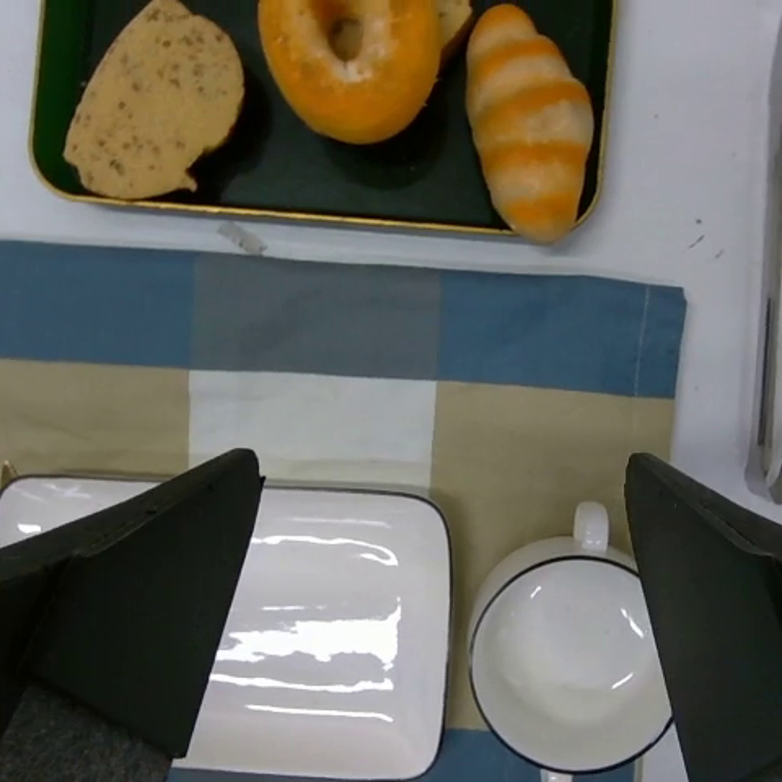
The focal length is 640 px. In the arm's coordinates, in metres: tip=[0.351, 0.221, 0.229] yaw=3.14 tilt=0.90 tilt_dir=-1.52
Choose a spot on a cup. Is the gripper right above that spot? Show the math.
Cup: pixel (566, 660)
Going straight down, the gripper lands at: (481, 432)
Offset right in the picture ≈ 0.046 m
Offset up in the picture ≈ -0.124 m
Picture right, in the arm's axes = (cos(yaw), sin(yaw)) = (cos(3.14), sin(3.14)) = (-1.000, 0.002)
Picture up, in the arm's axes = (-sin(yaw), cos(yaw)) = (-0.002, -1.000)
Move = offset right × picture right + offset up × picture up = 0.046 × (-1.000, 0.002) + (-0.124) × (-0.002, -1.000) = (-0.046, 0.124) m
New position = tip + move = (0.351, 0.221) + (-0.046, 0.124) = (0.305, 0.345) m
Length of the move = √((-0.046)² + 0.124²) = 0.132 m
Lined up (within 0.02 m)? 0.132 ≥ 0.02, so no
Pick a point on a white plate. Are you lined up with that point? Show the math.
White plate: pixel (310, 628)
Going straight down, the gripper lands at: (481, 432)
Offset right in the picture ≈ -0.094 m
Offset up in the picture ≈ -0.107 m
Picture right, in the arm's axes = (cos(yaw), sin(yaw)) = (cos(3.14), sin(3.14)) = (-1.000, 0.002)
Picture up, in the arm's axes = (-sin(yaw), cos(yaw)) = (-0.002, -1.000)
Move = offset right × picture right + offset up × picture up = -0.094 × (-1.000, 0.002) + (-0.107) × (-0.002, -1.000) = (0.094, 0.107) m
New position = tip + move = (0.351, 0.221) + (0.094, 0.107) = (0.445, 0.328) m
Length of the move = √(0.094² + 0.107²) = 0.142 m
Lined up (within 0.02 m)? 0.142 ≥ 0.02, so no
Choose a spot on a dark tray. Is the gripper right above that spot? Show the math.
Dark tray: pixel (417, 193)
Going straight down, the gripper lands at: (481, 432)
Offset right in the picture ≈ -0.034 m
Offset up in the picture ≈ 0.132 m
Picture right, in the arm's axes = (cos(yaw), sin(yaw)) = (cos(3.14), sin(3.14)) = (-1.000, 0.002)
Picture up, in the arm's axes = (-sin(yaw), cos(yaw)) = (-0.002, -1.000)
Move = offset right × picture right + offset up × picture up = -0.034 × (-1.000, 0.002) + 0.132 × (-0.002, -1.000) = (0.034, -0.132) m
New position = tip + move = (0.351, 0.221) + (0.034, -0.132) = (0.385, 0.089) m
Length of the move = √(0.034² + (-0.132)²) = 0.136 m
Lined up (within 0.02 m)? 0.136 ≥ 0.02, so no
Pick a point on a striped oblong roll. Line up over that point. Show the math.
Striped oblong roll: pixel (530, 118)
Going straight down, the gripper lands at: (481, 432)
Offset right in the picture ≈ 0.026 m
Offset up in the picture ≈ 0.156 m
Picture right, in the arm's axes = (cos(yaw), sin(yaw)) = (cos(3.14), sin(3.14)) = (-1.000, 0.002)
Picture up, in the arm's axes = (-sin(yaw), cos(yaw)) = (-0.002, -1.000)
Move = offset right × picture right + offset up × picture up = 0.026 × (-1.000, 0.002) + 0.156 × (-0.002, -1.000) = (-0.026, -0.156) m
New position = tip + move = (0.351, 0.221) + (-0.026, -0.156) = (0.325, 0.065) m
Length of the move = √((-0.026)² + (-0.156)²) = 0.158 m
Lined up before the move (within 0.02 m)? 0.158 ≥ 0.02, so no
